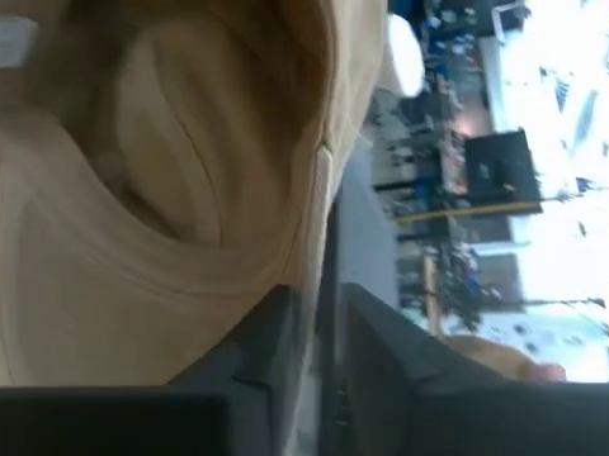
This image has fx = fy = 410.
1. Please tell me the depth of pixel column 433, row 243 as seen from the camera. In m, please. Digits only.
2.908
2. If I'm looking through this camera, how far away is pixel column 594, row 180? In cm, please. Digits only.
339.5
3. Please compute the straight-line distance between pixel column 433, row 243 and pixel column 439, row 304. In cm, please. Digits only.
44.4
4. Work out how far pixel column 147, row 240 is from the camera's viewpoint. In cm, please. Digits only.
20.3
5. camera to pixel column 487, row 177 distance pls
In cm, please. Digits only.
276.7
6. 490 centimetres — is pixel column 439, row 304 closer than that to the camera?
yes
